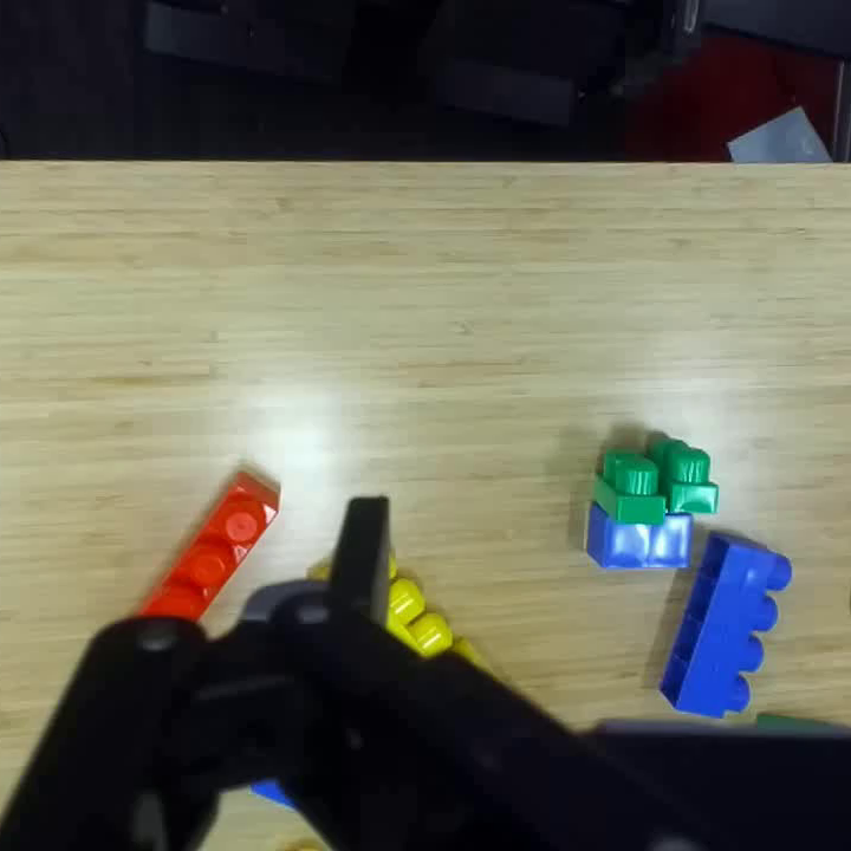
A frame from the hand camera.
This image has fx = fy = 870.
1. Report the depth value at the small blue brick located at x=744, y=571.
59.6cm
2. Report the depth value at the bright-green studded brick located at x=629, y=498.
54.4cm
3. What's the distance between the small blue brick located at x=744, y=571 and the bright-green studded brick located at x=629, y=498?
11.6cm
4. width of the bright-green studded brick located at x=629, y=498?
4.2cm
